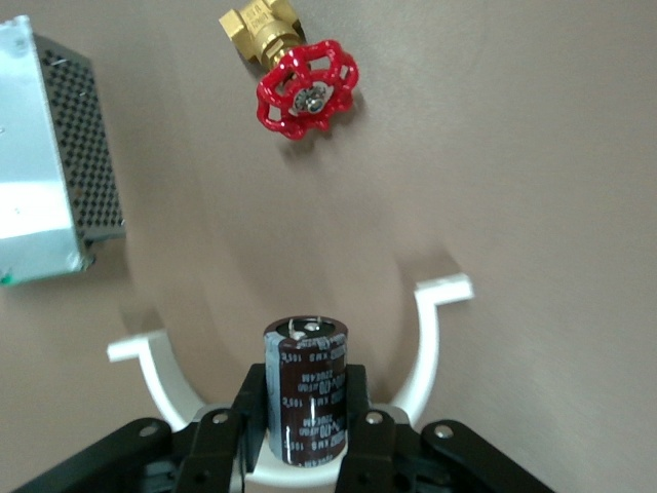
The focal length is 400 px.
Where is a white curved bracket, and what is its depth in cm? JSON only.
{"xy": [435, 344], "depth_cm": 18.8}
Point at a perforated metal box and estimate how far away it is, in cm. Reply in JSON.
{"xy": [45, 195], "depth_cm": 20.3}
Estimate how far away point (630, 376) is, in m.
0.197
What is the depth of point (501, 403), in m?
0.209
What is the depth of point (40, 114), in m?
0.200
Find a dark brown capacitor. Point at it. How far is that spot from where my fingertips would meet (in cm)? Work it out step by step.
Where the fingertips would meet: pixel (306, 401), depth ≈ 16.4 cm
Dark brown capacitor: pixel (306, 391), depth ≈ 13.4 cm
Ahead = object depth - fingertip depth = 13.4 - 16.4 = -3.0 cm
Right of the fingertips ≈ 0.2 cm
Down from the fingertips ≈ -1.5 cm
Distance = √(ahead² + right² + down²) = √((-3.0)² + 0.2² + (-1.5)²) = 3.4 cm
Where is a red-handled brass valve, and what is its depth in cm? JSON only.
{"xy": [306, 88], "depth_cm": 17.1}
